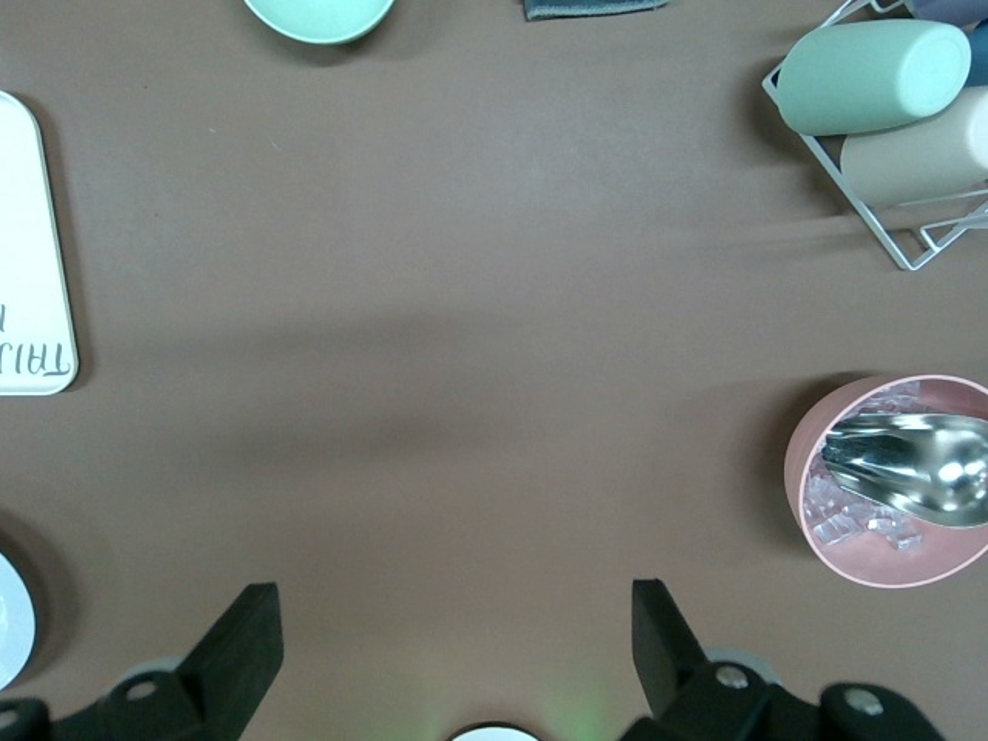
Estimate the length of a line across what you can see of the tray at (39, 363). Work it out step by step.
Actual span ≈ 23.7 cm
Opposite edges: (38, 130), (38, 394)
Apparent span = 394 − 130 = 264 px
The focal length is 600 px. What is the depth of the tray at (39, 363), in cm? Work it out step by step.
Distance = focal length × actual span / apparent span = 600 × 23.7 / 264 = 53.9 cm
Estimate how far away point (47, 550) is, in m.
0.60
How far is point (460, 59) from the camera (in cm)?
50.6
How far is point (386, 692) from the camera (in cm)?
64.6
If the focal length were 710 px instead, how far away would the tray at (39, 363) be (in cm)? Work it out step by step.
Distance = focal length × actual span / apparent span = 710 × 23.7 / 264 = 63.7 cm
